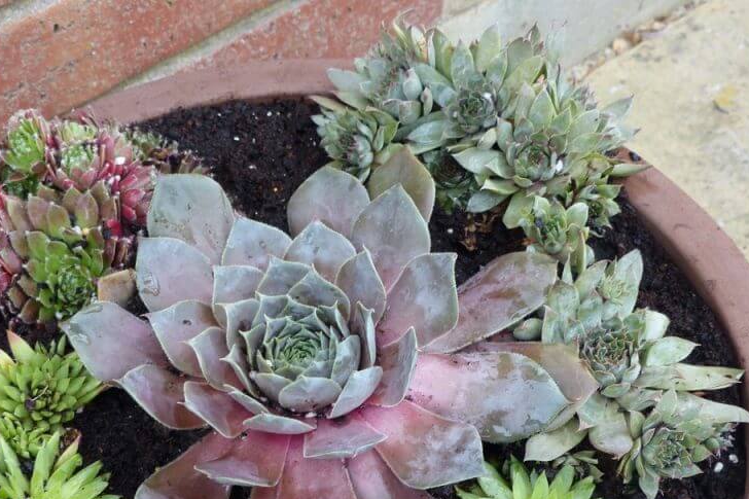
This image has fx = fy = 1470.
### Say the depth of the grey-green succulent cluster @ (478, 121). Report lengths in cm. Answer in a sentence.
The grey-green succulent cluster @ (478, 121) appears at a camera distance of 61.4cm.

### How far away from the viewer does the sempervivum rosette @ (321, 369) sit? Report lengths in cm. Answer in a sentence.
The sempervivum rosette @ (321, 369) appears at a camera distance of 51.9cm.

